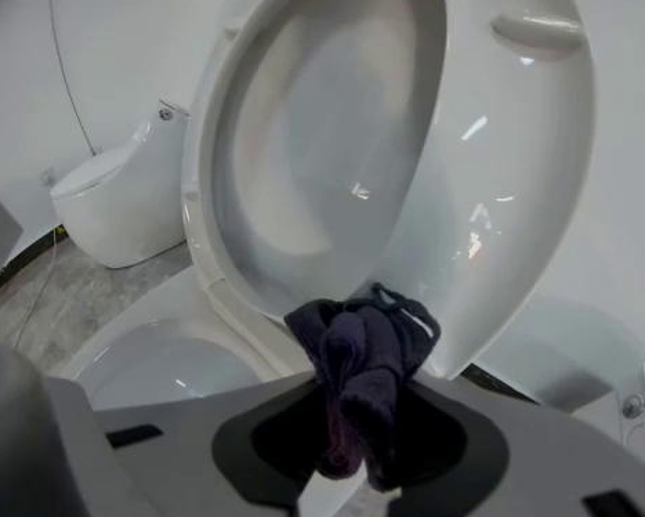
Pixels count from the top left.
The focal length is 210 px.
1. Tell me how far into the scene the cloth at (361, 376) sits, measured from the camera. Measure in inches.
3.0
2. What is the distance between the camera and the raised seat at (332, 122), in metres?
0.166
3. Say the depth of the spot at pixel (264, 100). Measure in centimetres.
19.3
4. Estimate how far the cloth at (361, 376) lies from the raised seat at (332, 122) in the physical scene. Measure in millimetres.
189
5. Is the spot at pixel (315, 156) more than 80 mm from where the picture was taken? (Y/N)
Y
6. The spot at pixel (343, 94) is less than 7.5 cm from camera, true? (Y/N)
N
